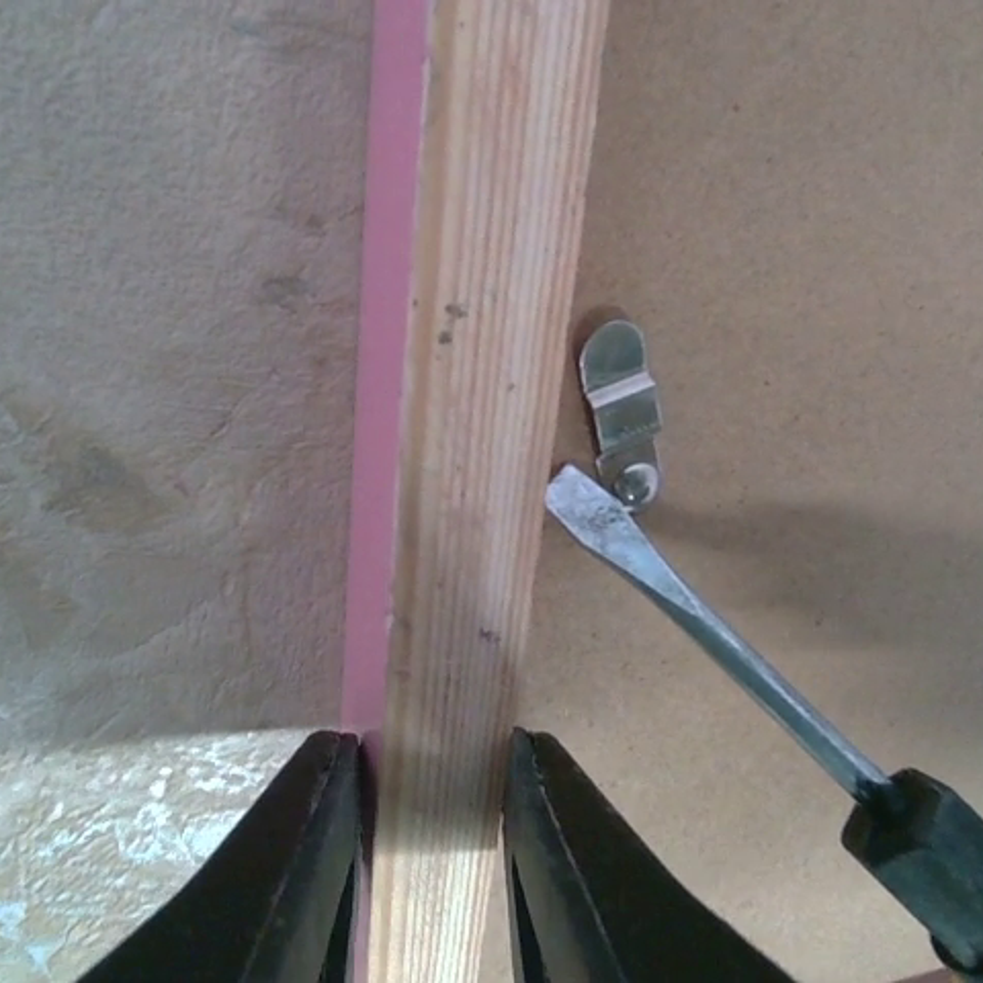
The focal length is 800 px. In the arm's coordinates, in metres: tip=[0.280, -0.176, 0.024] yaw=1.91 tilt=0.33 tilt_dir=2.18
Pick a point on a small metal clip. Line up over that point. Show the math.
Small metal clip: at (617, 379)
Spot straight below the gripper: (433, 777)
Offset right in the image ~ 0.024 m
Offset up in the image ~ 0.046 m
Image right, in the arm's axes = (cos(yaw), sin(yaw)) = (cos(1.91), sin(1.91)) = (-0.333, 0.943)
Image up, in the arm's axes = (-sin(yaw), cos(yaw)) = (-0.943, -0.333)
Move = offset right * image right + offset up * image up = 0.024 * (-0.333, 0.943) + 0.046 * (-0.943, -0.333) = (-0.051, 0.007) m
Goal = tip + move = (0.280, -0.176) + (-0.051, 0.007) = (0.229, -0.169) m
Distance to move = sqrt((-0.051)**2 + 0.007**2) = 0.051 m
Lined up to begin with (within 0.02 m)? 0.051 >= 0.02, so no
